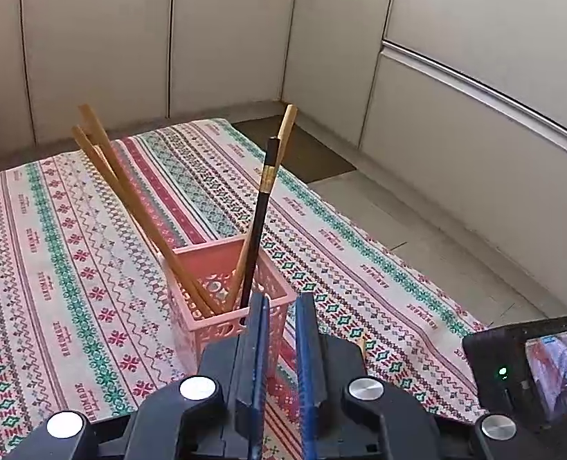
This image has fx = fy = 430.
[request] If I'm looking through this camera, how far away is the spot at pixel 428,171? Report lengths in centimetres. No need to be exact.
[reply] 103 cm.
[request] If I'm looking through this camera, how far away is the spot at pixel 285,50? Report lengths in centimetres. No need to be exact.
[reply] 133 cm.
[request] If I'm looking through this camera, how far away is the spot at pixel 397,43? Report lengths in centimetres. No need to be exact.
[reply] 97 cm.
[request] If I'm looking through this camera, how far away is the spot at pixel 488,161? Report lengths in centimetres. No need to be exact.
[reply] 87 cm.
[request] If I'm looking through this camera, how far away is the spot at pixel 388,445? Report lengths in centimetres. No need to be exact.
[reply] 6 cm.
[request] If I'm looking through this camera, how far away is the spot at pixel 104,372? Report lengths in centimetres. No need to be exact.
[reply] 33 cm.
